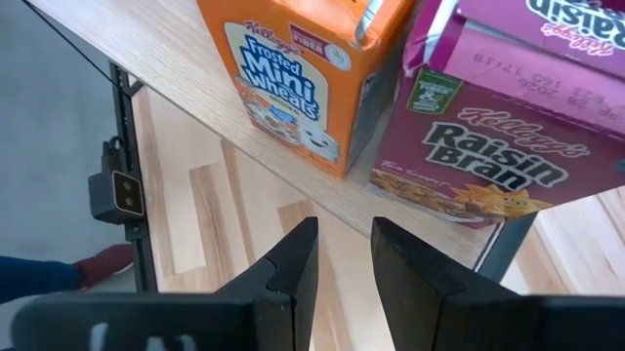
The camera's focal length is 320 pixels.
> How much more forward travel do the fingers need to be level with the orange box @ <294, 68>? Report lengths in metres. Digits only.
0.029
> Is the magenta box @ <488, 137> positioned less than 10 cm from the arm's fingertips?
Yes.
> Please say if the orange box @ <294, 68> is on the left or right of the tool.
left
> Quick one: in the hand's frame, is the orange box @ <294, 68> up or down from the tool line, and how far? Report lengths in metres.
0.052 up
